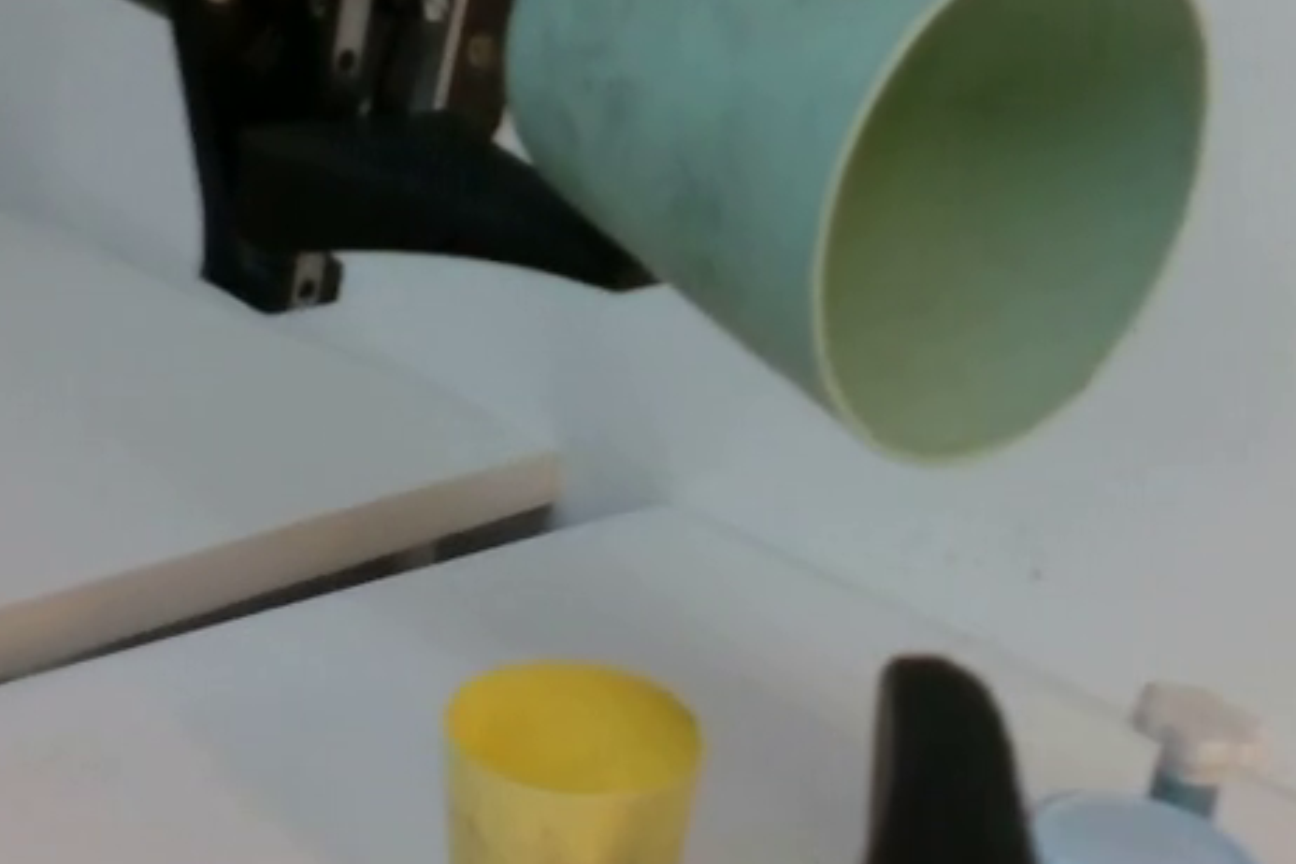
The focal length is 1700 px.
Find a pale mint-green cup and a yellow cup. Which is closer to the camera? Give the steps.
Pale mint-green cup: at (767, 99), depth: about 20.9 cm
Yellow cup: at (573, 758), depth: about 53.0 cm
Comparison: 20.9 < 53.0
Answer: pale mint-green cup
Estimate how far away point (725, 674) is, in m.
0.68
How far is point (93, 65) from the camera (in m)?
1.12
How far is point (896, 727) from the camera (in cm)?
10.3
